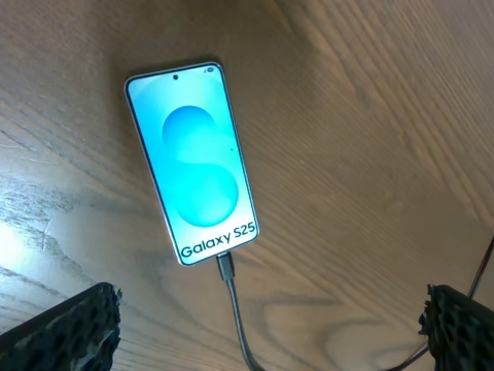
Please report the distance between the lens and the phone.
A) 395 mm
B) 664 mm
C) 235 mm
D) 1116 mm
C
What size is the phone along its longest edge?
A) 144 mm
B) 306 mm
A
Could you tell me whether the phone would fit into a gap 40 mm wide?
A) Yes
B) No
B
